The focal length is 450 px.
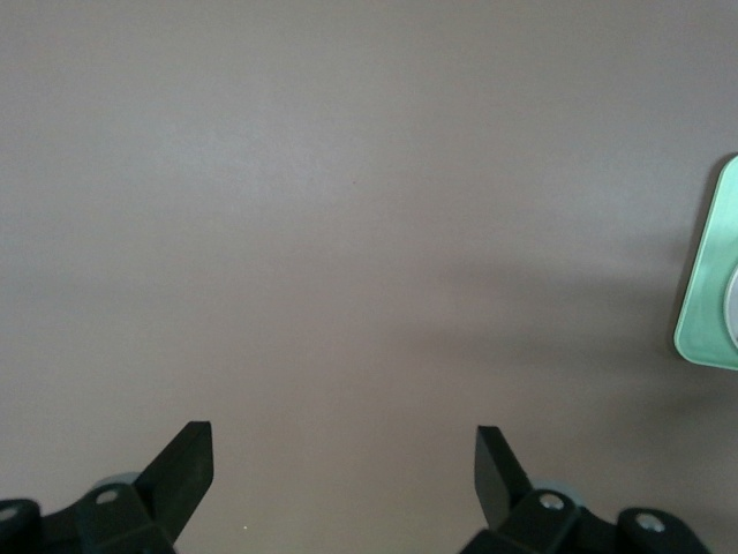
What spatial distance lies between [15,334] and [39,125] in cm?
28.0

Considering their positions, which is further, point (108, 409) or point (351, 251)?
point (108, 409)

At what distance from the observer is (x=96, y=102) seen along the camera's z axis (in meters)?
0.553

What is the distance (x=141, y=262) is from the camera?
58.2 cm

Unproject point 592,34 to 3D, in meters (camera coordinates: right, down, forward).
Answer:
(0.258, -0.291, 0.521)

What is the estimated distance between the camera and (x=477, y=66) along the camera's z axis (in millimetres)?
531

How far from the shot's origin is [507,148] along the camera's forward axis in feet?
1.785

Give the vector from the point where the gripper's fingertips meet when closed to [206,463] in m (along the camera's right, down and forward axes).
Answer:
(-0.045, -0.002, -0.017)

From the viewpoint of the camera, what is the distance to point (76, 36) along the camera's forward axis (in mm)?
542

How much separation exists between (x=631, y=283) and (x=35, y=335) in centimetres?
79.1

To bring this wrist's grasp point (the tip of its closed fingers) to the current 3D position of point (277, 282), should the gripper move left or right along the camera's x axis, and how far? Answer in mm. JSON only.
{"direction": "left", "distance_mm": 113}

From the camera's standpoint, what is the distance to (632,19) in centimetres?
51.7

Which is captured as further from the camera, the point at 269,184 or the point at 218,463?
the point at 218,463

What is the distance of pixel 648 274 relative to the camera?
560 millimetres

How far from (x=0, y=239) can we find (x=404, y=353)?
552mm

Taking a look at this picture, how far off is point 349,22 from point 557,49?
24.8cm

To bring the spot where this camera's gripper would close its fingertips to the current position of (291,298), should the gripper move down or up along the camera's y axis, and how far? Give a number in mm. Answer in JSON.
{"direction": "up", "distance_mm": 41}

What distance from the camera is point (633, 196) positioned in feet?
1.794

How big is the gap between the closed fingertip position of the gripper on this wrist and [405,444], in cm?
47.3

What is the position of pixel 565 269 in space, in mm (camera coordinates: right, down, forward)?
(244, -16, 563)

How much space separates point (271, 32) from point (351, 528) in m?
0.660

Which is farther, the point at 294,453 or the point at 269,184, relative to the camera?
the point at 294,453

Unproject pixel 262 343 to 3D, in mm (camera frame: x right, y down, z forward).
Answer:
(-146, 81, 592)

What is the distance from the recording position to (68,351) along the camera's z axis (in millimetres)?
604

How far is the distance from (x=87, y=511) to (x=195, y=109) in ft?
1.791
